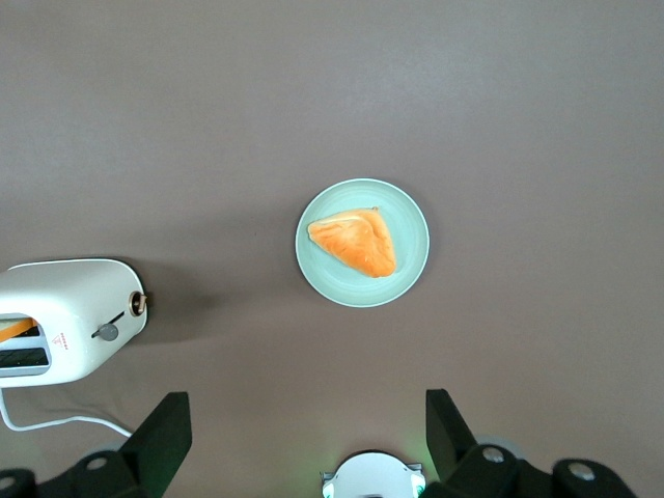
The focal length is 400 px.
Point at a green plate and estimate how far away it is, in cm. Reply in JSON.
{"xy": [342, 284], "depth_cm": 62.9}
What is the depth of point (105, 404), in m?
0.711
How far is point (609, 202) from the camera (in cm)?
59.5
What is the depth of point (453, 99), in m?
0.562
